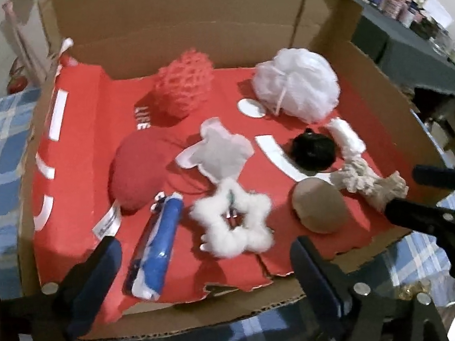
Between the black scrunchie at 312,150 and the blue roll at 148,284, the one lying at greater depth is the black scrunchie.
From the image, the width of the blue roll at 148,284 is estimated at 2 centimetres.
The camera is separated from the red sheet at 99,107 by 22 centimetres.
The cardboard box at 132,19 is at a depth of 21 centimetres.
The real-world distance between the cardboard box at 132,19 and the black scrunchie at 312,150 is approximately 22 centimetres.
